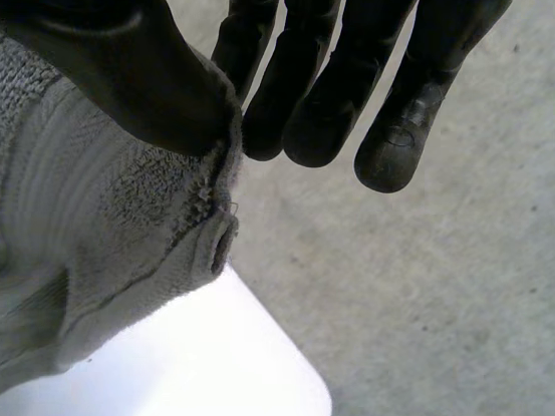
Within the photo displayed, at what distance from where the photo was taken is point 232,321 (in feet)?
2.094

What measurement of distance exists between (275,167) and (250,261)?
0.184 m

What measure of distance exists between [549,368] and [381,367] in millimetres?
260

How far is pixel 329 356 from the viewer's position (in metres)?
0.750

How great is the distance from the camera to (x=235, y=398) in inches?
20.43

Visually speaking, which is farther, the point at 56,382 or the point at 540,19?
the point at 540,19

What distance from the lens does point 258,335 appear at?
0.674 meters

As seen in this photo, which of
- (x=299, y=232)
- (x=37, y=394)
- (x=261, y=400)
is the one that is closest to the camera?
(x=37, y=394)

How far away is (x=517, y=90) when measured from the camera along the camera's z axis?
0.600 metres

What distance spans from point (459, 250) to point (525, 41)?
0.332m

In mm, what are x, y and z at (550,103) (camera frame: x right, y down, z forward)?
(404, -155, 592)

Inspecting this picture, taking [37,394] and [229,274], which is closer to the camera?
[37,394]

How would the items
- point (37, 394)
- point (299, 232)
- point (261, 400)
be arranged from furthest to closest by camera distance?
point (299, 232) > point (261, 400) > point (37, 394)

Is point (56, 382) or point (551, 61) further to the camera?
point (551, 61)

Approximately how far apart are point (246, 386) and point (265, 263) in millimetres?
242

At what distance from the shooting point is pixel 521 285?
64.9 cm

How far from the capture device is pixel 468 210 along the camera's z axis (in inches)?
25.53

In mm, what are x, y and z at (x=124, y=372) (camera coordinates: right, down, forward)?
(-158, 170, 406)

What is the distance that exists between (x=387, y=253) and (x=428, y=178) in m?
0.142

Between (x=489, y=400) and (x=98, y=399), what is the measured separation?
0.639 m

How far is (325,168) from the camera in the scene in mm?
693

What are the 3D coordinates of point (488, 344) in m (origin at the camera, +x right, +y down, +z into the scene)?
(0.350, 0.227, 0.679)

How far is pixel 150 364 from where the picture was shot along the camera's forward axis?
1.443ft
